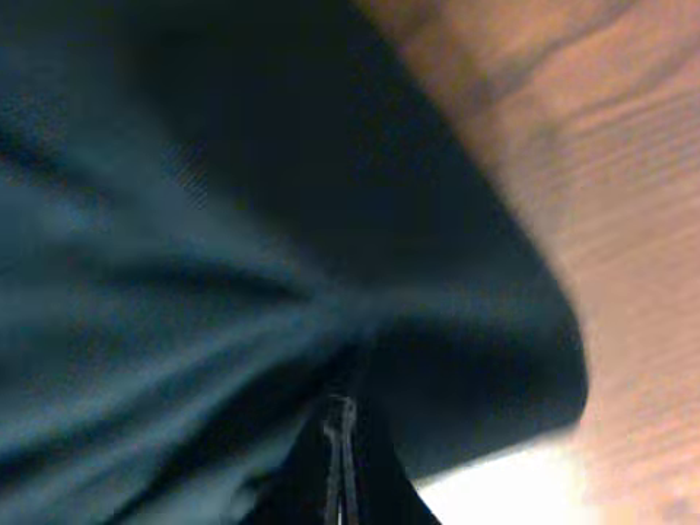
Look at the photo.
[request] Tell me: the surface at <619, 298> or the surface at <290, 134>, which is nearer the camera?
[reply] surface at <290, 134>
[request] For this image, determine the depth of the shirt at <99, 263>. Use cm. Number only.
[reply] 13.1
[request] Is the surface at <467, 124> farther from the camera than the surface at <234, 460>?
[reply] no
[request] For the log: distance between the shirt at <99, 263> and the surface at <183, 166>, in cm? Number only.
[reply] 3.8
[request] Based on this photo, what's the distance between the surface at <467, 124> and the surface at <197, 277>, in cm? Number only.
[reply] 8.5
